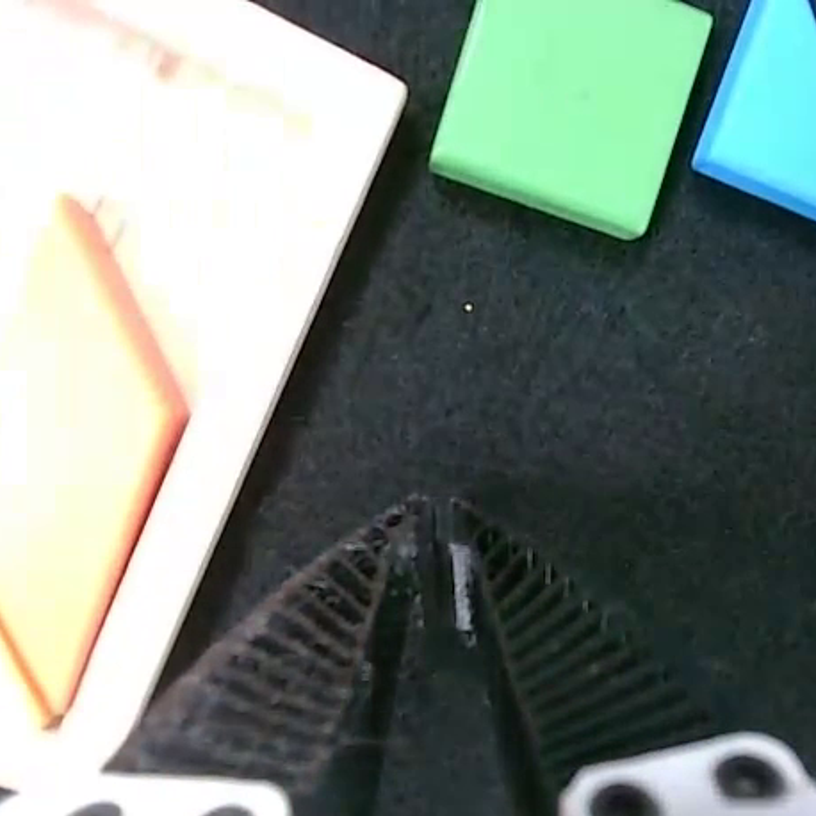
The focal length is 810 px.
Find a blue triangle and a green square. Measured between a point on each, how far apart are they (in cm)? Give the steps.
Blue triangle: pixel (779, 138), depth: about 13.0 cm
Green square: pixel (569, 97), depth: about 12.5 cm
Gap across the image: about 3.4 cm
Depth gap = 13.0 - 12.5 = 0.5 cm
Distance = sqrt(gap across the image^2 + depth gap^2) = sqrt(3.4^2 + 0.5^2) = 3.4 cm
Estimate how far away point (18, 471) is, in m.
0.119
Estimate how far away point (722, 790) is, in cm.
7.7
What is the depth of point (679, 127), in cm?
13.6
